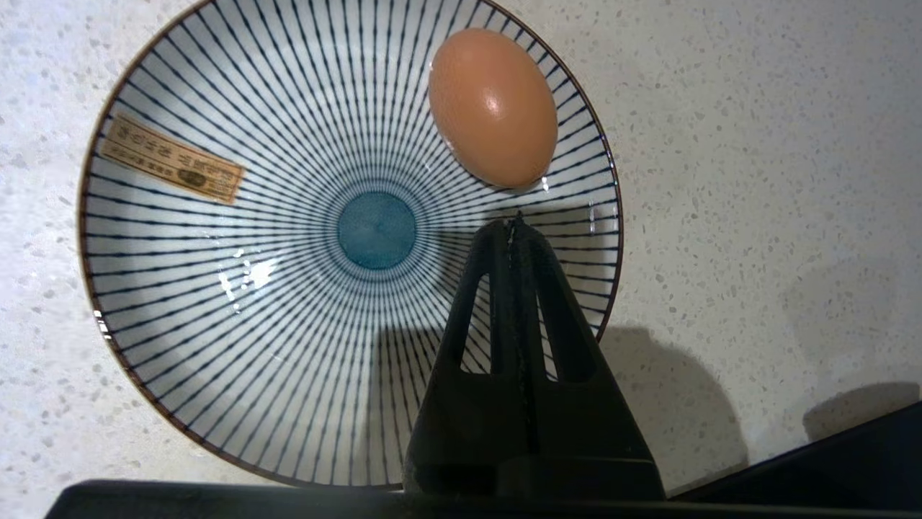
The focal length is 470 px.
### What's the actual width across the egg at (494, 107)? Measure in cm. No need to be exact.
Roughly 4 centimetres.

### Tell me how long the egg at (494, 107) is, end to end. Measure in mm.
Roughly 60 millimetres.

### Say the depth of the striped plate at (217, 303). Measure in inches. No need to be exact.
Roughly 6 inches.

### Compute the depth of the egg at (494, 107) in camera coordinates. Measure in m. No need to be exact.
Roughly 0.16 metres.

